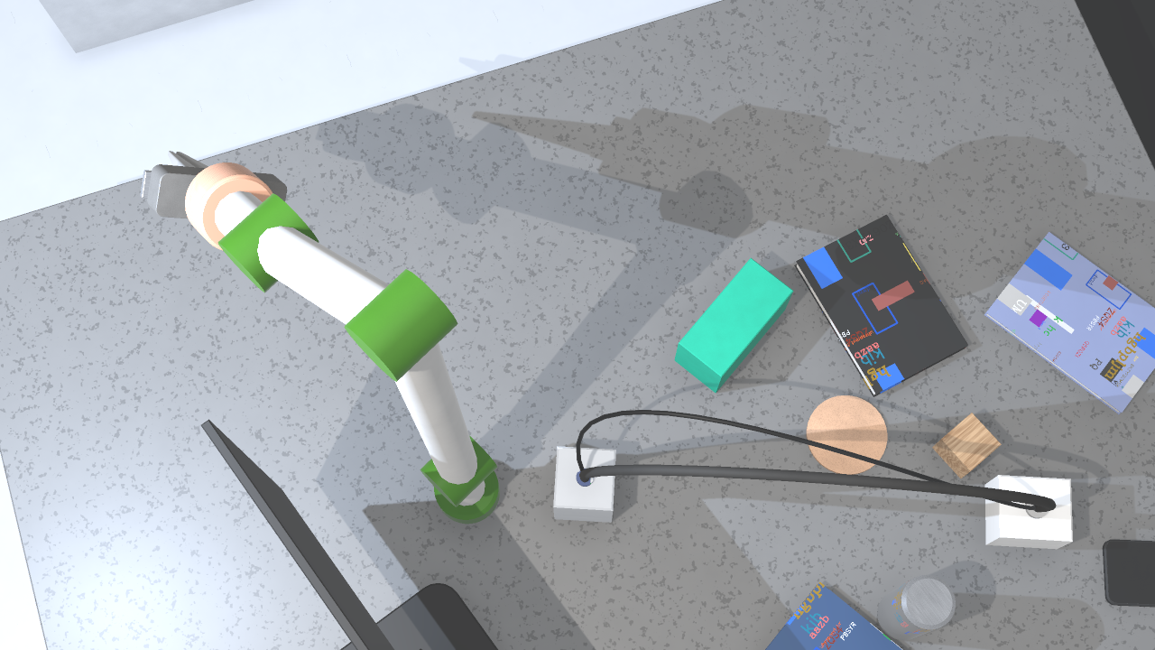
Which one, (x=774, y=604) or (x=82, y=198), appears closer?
(x=774, y=604)

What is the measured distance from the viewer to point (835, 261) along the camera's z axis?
171.9 cm

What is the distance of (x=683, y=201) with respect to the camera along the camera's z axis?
175.6 centimetres

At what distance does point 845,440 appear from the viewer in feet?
5.492

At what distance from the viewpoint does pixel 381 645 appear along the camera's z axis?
134.2cm

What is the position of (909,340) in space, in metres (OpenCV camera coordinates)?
(0.365, 0.017, 1.693)

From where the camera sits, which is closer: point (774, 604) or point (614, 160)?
point (774, 604)

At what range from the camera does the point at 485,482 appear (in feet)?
5.347

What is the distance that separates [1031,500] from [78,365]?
1018mm

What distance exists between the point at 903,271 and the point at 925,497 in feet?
0.829

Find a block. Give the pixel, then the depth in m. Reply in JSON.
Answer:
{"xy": [733, 325], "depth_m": 1.637}

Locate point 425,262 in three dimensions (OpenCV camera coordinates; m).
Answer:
(-0.171, -0.071, 1.735)

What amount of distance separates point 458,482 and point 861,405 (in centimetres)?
47.1

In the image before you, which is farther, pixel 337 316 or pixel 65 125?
pixel 65 125

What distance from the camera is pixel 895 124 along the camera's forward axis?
1782 mm

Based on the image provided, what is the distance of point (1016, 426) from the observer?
5.519ft

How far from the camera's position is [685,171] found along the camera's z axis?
1766 mm

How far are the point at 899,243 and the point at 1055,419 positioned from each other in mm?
257

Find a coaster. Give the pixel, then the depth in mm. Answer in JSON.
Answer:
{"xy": [846, 432], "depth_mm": 1676}
